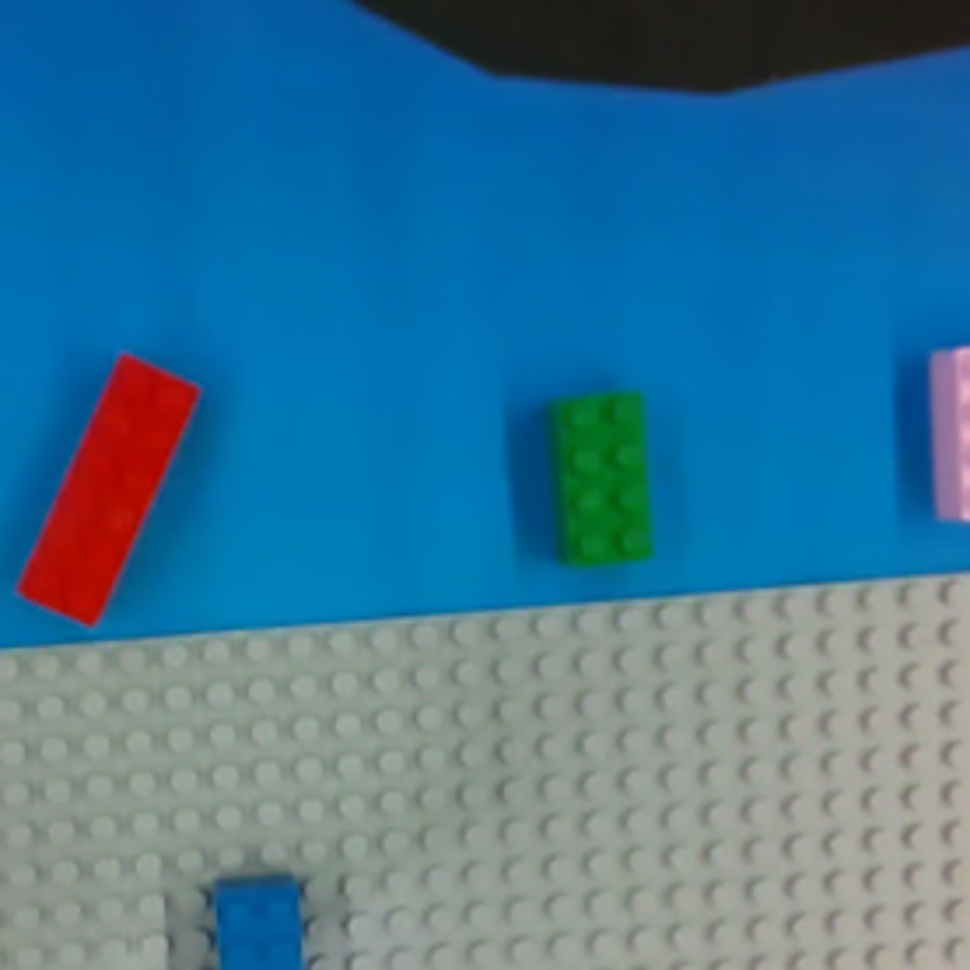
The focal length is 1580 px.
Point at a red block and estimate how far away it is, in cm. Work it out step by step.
Location: (134, 432)
Endpoints: (55, 611), (161, 371)
Size in the image = √((161 - 55)² + (611 - 371)²) = 262 px
Physical size ≈ 4.8 cm
Depth = focal length · physical size / size in the image = 1580 · 4.8 / 262 = 28.9 cm
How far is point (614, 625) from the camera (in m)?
0.306
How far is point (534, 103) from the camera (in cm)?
29.5
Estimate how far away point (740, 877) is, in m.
0.312
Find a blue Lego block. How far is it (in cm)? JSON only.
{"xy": [260, 898], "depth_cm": 29.8}
